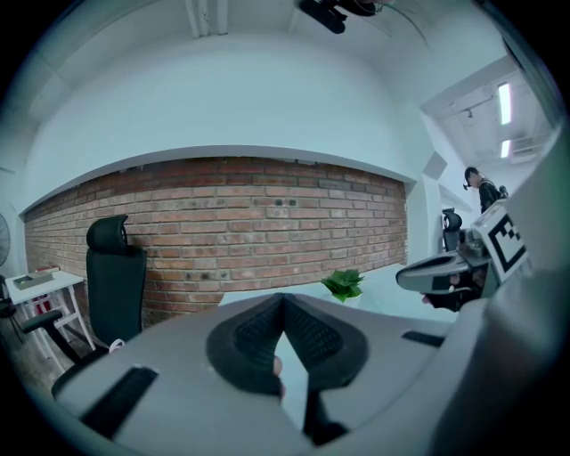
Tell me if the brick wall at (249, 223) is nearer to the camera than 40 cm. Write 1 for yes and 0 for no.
0
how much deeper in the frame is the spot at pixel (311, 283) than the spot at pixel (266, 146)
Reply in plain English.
About 17.7 cm.
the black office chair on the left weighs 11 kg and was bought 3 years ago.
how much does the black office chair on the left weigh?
the black office chair weighs 11 kg.
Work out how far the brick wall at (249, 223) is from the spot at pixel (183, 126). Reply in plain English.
That's roughly 54.9 cm.
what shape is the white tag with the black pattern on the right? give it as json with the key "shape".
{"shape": "square"}
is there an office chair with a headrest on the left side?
yes, there is
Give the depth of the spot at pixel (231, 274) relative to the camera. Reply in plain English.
Its depth is about 60.3 cm.
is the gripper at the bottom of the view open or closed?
the gripper looks closed, with its tips touching or nearly so.
